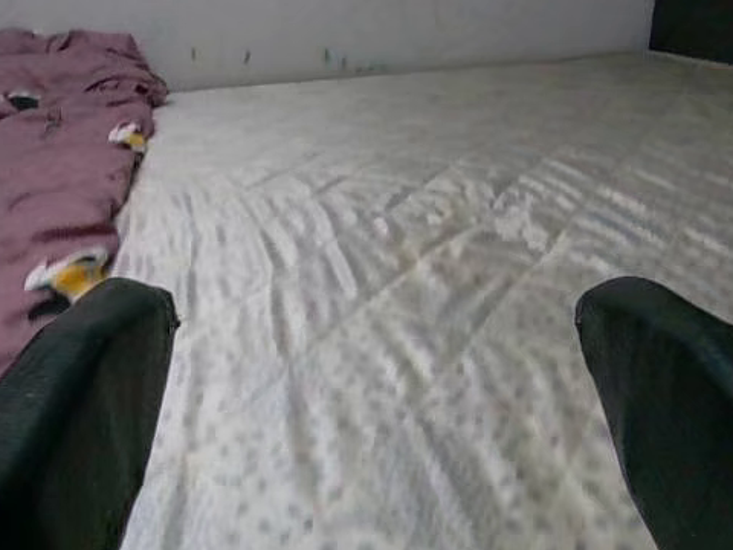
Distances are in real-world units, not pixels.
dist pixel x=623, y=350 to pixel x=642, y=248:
21 inches
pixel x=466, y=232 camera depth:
25 inches
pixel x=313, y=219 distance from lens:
26 inches
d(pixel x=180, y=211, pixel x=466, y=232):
13 inches
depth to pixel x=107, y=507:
3 inches
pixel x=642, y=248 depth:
23 inches
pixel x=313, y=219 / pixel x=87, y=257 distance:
9 inches
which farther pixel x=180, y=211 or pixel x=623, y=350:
Pixel x=180, y=211
